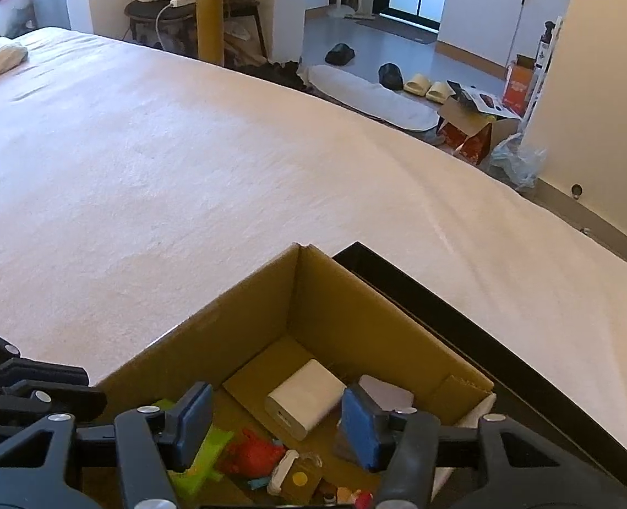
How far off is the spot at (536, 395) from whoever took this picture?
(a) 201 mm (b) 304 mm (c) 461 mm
(b) 304 mm
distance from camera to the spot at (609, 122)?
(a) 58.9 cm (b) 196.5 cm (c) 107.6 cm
(c) 107.6 cm
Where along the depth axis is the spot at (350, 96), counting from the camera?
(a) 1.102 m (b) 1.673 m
(b) 1.673 m
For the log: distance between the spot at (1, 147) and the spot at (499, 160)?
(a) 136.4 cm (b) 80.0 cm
(a) 136.4 cm
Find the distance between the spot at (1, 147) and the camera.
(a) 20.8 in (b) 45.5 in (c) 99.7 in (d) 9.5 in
(a) 20.8 in
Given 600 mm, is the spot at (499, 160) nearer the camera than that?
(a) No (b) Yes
(a) No
